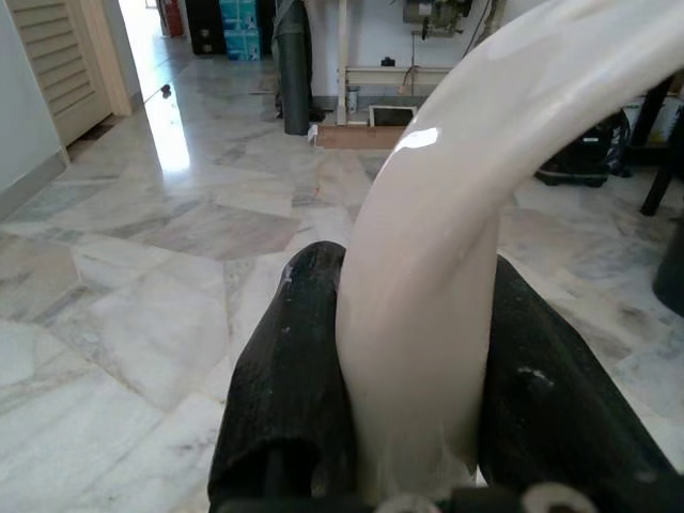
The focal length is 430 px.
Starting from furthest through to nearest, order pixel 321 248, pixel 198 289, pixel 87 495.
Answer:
1. pixel 198 289
2. pixel 87 495
3. pixel 321 248

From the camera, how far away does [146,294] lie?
3.558 feet

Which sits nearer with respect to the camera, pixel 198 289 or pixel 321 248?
pixel 321 248

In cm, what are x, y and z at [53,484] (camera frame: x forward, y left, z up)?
(72.2, 48.8, -39.3)

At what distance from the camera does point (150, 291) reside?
109.6cm

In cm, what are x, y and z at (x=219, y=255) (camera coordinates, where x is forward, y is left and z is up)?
(122.5, 35.5, -1.6)

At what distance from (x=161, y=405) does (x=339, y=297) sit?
0.900m

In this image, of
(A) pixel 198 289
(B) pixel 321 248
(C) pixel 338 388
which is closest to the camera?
(C) pixel 338 388

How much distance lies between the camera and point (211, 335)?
97.7cm

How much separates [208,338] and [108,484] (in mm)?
329

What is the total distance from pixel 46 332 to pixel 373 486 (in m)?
1.149

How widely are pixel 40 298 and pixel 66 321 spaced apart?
0.132 metres

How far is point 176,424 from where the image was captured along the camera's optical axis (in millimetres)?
804

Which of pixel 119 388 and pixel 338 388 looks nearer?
pixel 338 388

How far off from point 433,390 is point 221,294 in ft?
3.556

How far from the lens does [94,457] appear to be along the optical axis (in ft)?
2.479

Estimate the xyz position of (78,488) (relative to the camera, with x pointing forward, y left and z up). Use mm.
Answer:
(716, 444, -398)

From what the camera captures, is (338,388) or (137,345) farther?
(137,345)

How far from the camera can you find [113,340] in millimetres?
959

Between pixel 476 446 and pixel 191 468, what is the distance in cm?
81.3

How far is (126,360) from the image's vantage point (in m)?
0.917

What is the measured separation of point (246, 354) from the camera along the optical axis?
61 mm

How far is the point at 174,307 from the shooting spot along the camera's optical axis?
104.9 cm
